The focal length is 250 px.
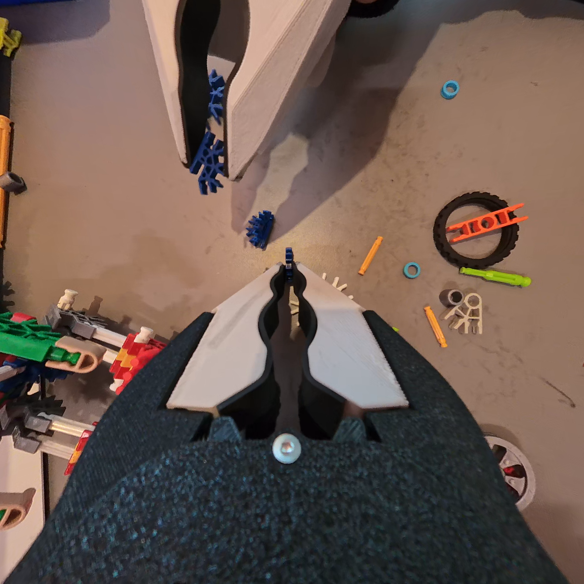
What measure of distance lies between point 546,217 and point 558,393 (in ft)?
0.341

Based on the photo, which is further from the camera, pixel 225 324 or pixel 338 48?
pixel 338 48

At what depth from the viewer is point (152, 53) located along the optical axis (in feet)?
0.533

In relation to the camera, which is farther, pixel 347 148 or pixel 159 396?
pixel 347 148

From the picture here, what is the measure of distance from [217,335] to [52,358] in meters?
0.063

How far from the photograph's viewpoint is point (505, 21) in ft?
0.497

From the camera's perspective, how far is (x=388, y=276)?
151mm

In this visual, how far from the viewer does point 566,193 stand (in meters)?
0.147

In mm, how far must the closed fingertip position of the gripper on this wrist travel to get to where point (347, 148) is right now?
83

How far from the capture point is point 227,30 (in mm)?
99

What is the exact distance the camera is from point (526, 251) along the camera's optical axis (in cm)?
14.7

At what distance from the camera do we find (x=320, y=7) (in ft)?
0.215

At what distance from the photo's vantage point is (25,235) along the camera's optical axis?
16.3 centimetres

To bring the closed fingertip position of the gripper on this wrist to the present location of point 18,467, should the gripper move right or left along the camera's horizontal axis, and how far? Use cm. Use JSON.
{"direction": "left", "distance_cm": 17.2}

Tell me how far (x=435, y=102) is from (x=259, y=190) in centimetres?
12.2

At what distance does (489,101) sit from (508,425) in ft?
0.644

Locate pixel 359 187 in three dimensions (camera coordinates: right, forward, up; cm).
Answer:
(4.2, 15.4, 6.5)

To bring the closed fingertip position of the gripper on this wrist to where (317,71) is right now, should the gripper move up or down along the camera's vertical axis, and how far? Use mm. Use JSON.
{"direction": "up", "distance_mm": 80}

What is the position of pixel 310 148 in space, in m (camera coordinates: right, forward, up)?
(0.012, 0.156, 0.091)

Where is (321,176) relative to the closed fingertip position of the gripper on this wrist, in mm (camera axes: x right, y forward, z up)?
(18, 3, 57)

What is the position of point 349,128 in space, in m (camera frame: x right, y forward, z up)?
(0.037, 0.155, 0.103)

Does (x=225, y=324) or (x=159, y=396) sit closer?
(x=159, y=396)

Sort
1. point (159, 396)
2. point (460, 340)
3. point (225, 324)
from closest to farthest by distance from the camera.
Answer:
point (159, 396) < point (225, 324) < point (460, 340)

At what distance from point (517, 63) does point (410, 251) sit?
0.133 meters

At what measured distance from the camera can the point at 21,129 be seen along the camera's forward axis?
0.165m

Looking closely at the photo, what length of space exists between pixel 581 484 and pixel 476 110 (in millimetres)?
229

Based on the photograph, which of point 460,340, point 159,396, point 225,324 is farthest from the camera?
point 460,340
